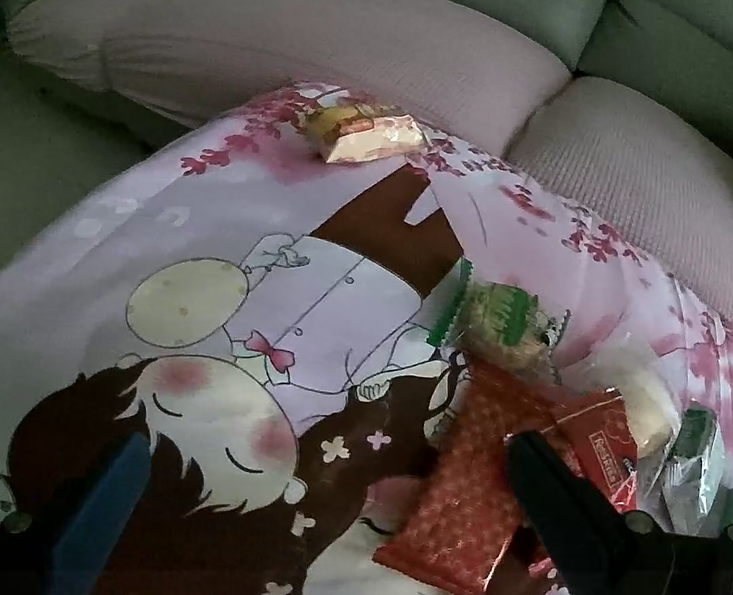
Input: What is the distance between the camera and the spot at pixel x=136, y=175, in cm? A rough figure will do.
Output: 26 cm.
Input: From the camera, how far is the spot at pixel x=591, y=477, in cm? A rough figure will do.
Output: 16 cm.
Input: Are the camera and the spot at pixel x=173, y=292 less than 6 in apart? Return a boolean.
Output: False
